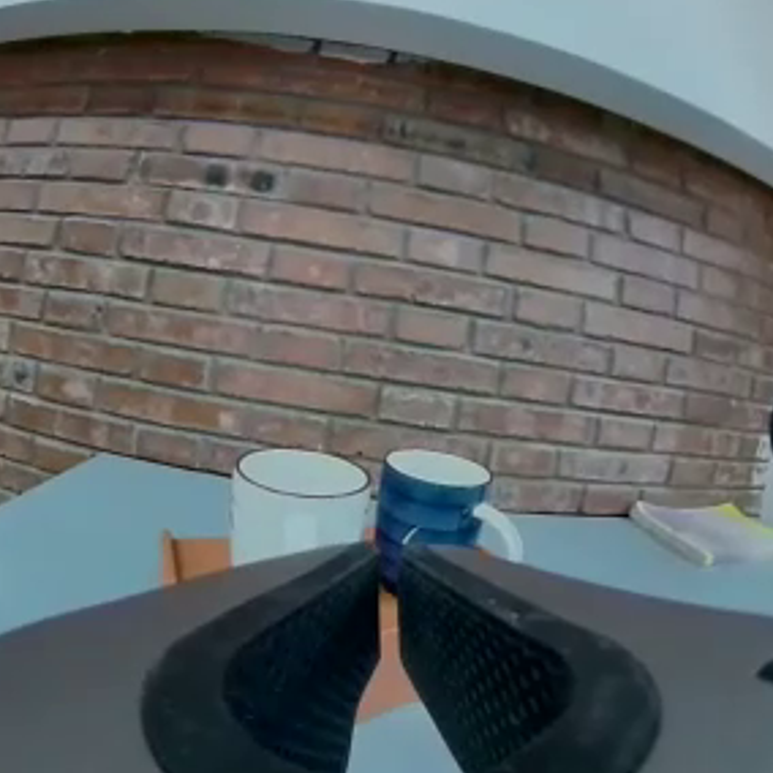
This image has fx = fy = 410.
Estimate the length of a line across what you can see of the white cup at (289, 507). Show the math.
Actual size ~ 6.9 cm
Edge pixels: (232, 507), (366, 507)
Size in the image = 366 - 232 = 134 px
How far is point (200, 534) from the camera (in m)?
0.406
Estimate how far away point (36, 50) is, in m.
0.517
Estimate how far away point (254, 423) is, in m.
0.575
